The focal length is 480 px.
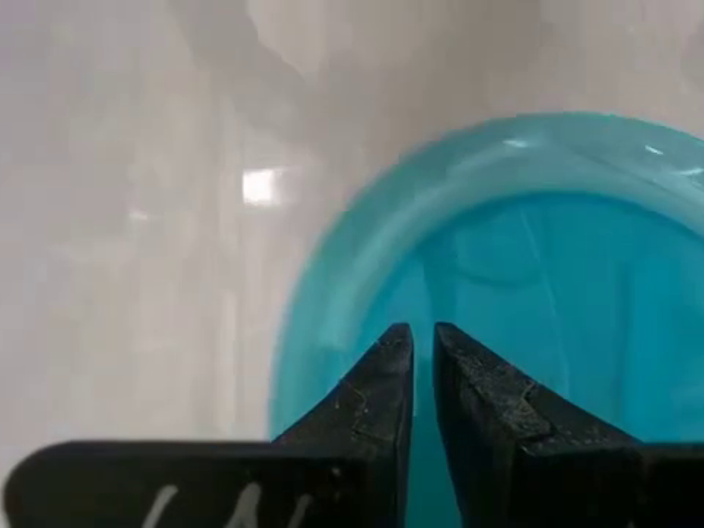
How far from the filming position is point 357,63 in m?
0.17

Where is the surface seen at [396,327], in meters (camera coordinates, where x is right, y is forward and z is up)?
(0.010, 0.104, -0.014)

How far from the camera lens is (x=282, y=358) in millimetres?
128

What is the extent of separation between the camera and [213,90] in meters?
0.16

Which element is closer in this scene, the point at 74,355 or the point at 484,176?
the point at 74,355

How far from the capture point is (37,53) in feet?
0.55

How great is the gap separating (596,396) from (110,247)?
0.14 metres

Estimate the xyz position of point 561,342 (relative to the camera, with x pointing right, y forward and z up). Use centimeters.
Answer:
(6.0, 13.3, -2.3)

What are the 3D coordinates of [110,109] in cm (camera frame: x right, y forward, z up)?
(-7.8, 15.9, 5.0)

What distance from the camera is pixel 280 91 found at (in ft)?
0.53

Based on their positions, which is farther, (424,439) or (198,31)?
(198,31)

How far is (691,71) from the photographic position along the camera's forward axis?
0.16 metres

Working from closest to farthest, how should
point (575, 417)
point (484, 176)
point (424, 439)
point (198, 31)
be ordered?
point (575, 417) < point (424, 439) < point (484, 176) < point (198, 31)

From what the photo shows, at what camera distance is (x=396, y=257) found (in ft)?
0.46

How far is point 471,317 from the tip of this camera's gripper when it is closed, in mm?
33

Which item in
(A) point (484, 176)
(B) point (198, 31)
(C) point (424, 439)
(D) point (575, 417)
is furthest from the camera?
(B) point (198, 31)

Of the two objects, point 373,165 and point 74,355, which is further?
point 373,165

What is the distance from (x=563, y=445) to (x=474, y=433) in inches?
0.82

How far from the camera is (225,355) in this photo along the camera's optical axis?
128 millimetres

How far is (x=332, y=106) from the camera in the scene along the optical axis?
0.519 feet

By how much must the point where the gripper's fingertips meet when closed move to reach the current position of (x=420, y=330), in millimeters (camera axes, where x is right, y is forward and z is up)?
(3, 26, 1)

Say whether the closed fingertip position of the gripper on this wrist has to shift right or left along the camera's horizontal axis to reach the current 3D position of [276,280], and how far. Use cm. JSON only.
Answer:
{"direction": "left", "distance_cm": 3.8}

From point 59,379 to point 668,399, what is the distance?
0.540 ft

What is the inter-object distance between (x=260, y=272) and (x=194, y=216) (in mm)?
27

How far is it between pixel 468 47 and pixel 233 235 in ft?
0.35

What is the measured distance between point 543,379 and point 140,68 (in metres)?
0.16

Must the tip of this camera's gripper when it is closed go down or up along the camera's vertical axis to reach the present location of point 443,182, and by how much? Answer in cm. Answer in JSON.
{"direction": "up", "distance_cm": 4.6}
